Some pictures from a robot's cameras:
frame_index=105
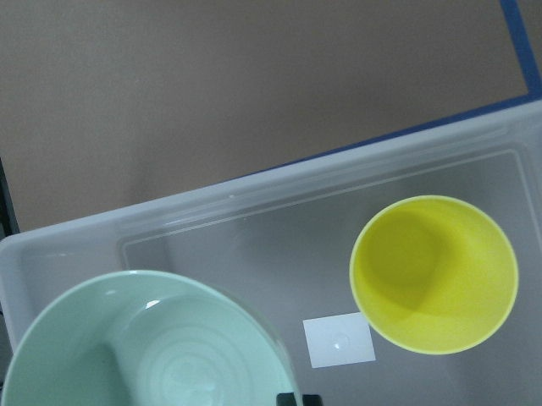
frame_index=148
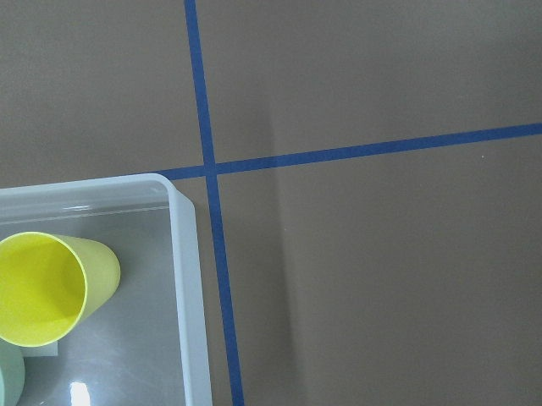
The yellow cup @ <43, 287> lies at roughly 32.3 cm from the camera.
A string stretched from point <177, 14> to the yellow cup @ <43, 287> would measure 26.2 cm.
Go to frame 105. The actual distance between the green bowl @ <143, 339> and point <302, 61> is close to 20.5 cm.
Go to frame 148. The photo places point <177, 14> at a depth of 35.2 cm.
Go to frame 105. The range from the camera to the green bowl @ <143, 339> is 21.3 cm.
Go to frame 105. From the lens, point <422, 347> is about 18.9 cm away.
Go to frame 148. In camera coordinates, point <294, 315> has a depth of 34.3 cm.
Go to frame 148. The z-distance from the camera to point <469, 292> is 34.3 cm.
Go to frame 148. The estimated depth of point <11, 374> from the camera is 32.8 cm.
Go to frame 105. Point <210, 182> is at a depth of 28.6 cm.
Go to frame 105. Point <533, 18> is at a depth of 25.3 cm.
